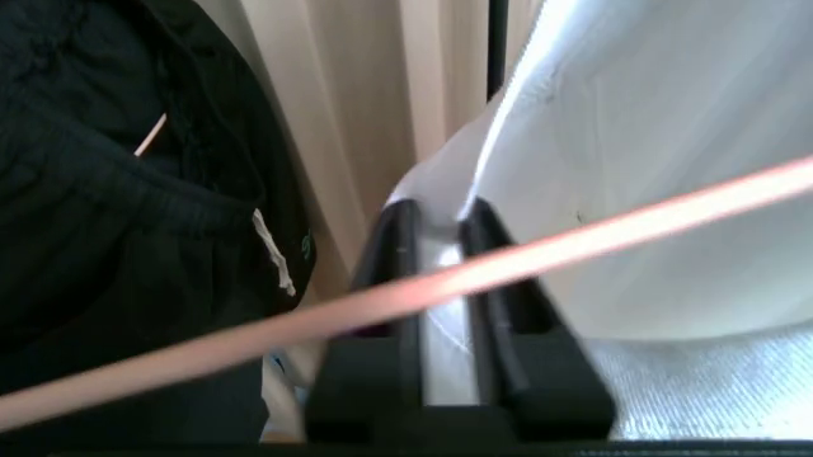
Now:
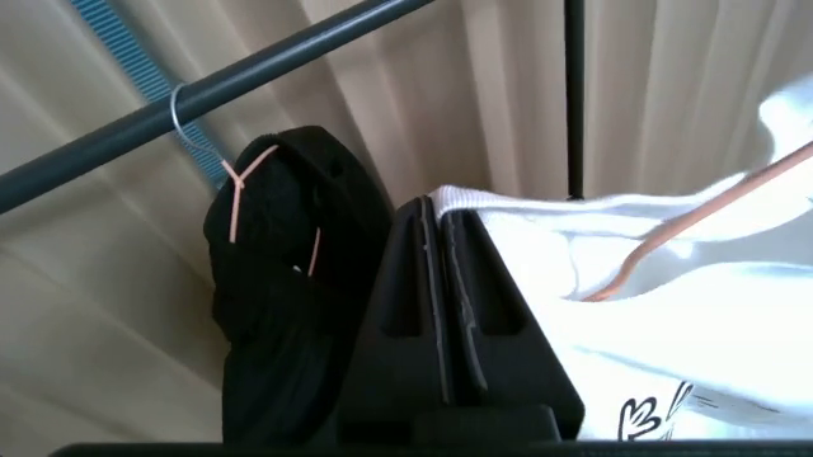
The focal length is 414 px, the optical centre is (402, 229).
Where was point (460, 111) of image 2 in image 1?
[383, 39]
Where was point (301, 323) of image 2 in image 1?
[66, 183]
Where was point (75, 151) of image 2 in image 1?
out of view
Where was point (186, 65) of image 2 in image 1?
out of view
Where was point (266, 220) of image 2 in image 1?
[64, 61]
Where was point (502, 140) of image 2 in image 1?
[429, 87]
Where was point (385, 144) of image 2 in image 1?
[290, 59]
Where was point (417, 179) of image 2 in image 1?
[329, 116]
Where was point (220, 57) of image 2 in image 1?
out of view
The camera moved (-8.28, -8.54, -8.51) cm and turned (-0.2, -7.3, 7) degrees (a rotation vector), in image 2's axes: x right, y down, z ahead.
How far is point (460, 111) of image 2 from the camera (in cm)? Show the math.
Same point in image 1: (383, 39)
Lens distortion: small
Without the rotation = (383, 39) rotated by (0.2, 7.3, -7) degrees = (413, 38)
Parallax in y = 38 - 111 = -73 px
Pixels from centre = 38 - 229 = -191 px
Depth = (focal length · move down - pixels from centre · move ahead) / parallax = (414 · (-8.54) - (-191) · (-8.51)) / (-73) = (-3535.56 - 1625.41) / (-73) = -5160.97 / (-73) = 70.7 cm
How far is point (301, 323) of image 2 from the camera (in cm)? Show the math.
Same point in image 1: (66, 183)
Lens distortion: small
Without the rotation = (66, 183) rotated by (0.2, 7.3, -7) degrees = (143, 220)
Parallax in x = 143 - 301 = -158 px
Pixels from centre = 143 - 402 = -259 px
Depth = (focal length · move right - pixels from centre · move ahead) / parallax = (414 · (-8.28) - (-259) · (-8.51)) / (-158) = (-3427.92 - 2204.09) / (-158) = -5632.01 / (-158) = 35.6 cm
